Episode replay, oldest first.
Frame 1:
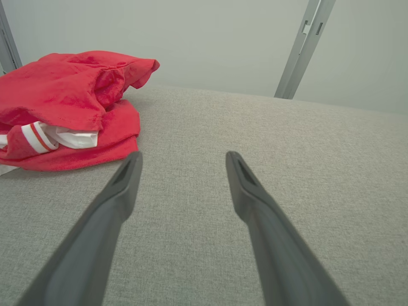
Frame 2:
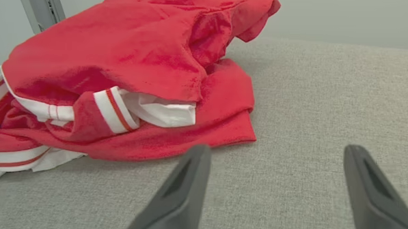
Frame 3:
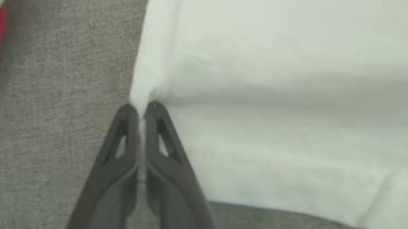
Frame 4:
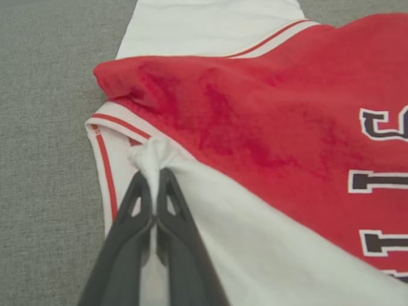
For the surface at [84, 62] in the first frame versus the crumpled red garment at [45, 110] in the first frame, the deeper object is the surface at [84, 62] in the first frame.
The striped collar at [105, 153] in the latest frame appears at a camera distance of 173 millimetres.
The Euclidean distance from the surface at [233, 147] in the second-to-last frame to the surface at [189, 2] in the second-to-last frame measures 51 millimetres.
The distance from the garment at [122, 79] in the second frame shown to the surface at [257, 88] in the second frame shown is 163 millimetres.
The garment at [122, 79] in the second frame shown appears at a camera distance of 258 millimetres.
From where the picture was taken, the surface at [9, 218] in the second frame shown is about 274 millimetres away.
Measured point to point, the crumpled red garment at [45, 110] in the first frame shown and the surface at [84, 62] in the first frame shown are 107 millimetres apart.
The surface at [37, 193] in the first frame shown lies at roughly 212 millimetres from the camera.
